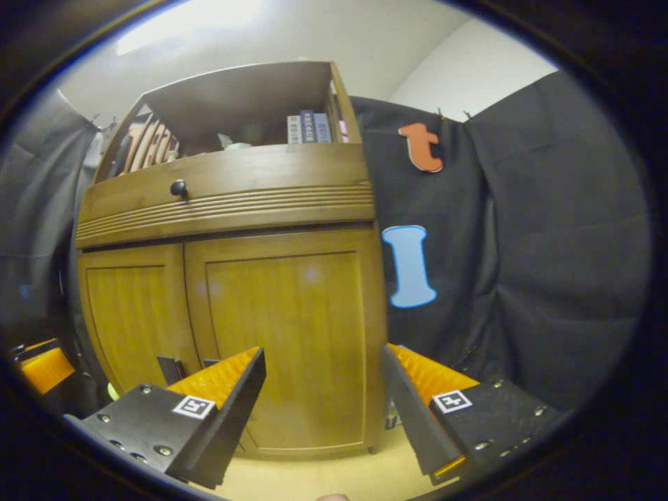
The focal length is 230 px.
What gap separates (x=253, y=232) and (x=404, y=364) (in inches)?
10.37

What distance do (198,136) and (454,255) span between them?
3.439 ft

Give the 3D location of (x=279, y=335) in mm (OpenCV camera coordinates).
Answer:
(-77, 139, 293)

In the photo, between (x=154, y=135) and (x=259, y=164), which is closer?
(x=259, y=164)

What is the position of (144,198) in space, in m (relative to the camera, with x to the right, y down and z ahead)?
(-0.320, -0.104, 0.268)

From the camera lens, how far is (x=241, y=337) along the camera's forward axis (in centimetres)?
28.2

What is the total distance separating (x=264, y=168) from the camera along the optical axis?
1.015 feet

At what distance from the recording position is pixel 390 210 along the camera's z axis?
79.4cm

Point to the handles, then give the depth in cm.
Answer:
[171,369], 22.6 cm

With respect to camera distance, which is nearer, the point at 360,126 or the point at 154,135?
the point at 154,135

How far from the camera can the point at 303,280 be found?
0.30 m

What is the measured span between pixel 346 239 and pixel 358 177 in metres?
0.11

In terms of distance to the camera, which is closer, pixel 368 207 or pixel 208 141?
pixel 368 207

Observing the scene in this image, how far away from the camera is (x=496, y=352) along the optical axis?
0.70 m

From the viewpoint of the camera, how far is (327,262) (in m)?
0.31

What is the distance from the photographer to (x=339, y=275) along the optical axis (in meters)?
0.31

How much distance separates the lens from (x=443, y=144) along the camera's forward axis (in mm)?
856

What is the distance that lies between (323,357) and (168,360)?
24.5 cm
